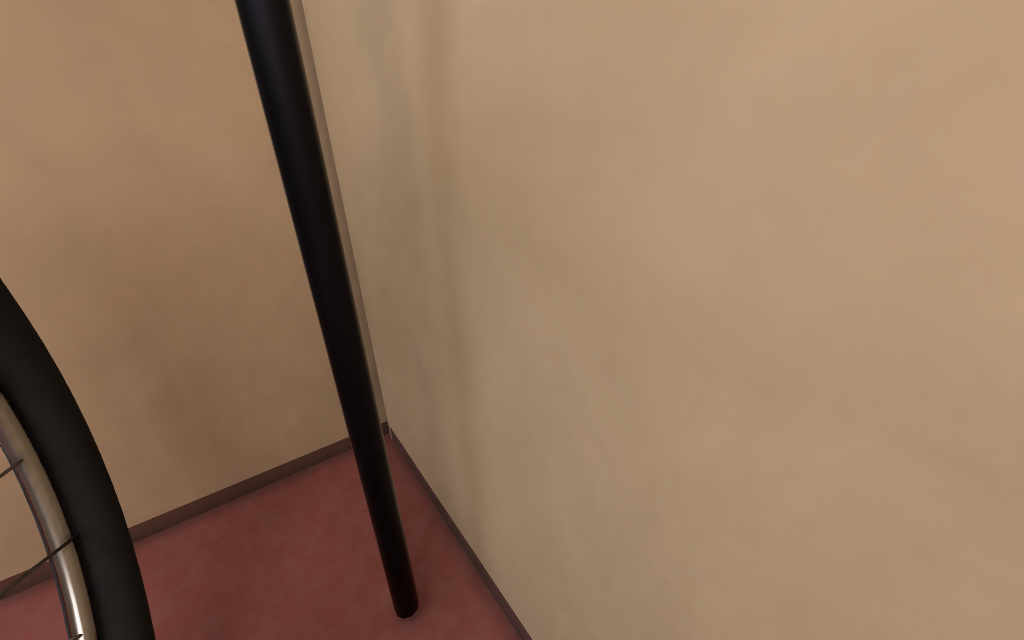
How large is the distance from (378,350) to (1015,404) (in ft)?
3.645

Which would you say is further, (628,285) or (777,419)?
(628,285)

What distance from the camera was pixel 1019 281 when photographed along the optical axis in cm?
15.8

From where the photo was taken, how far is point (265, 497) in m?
1.110

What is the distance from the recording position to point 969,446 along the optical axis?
18.3 cm

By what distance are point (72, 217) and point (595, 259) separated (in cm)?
99.5

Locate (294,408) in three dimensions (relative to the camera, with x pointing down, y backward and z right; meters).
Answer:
(0.248, -1.119, -0.611)

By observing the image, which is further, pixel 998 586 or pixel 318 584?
pixel 318 584

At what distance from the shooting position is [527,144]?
0.373 m

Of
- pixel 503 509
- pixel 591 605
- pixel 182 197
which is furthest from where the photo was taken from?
pixel 182 197

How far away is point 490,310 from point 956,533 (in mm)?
424

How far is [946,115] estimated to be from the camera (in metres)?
0.162

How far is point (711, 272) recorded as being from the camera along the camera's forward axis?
261mm

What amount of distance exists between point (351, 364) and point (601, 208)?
15.81 inches

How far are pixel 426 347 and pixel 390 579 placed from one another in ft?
1.453

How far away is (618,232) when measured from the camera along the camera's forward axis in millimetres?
314

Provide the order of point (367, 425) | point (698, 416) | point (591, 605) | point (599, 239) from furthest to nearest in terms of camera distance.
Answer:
point (367, 425) > point (591, 605) > point (599, 239) > point (698, 416)

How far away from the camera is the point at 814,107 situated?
0.640 ft

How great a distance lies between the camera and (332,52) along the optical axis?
74.6 centimetres

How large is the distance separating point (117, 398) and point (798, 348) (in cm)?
123.3

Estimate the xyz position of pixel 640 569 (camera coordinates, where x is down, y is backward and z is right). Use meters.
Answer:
(0.257, -0.410, 0.132)

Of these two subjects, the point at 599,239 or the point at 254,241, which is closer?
the point at 599,239

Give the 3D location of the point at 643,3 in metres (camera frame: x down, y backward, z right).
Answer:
(-0.198, -0.249, 0.082)
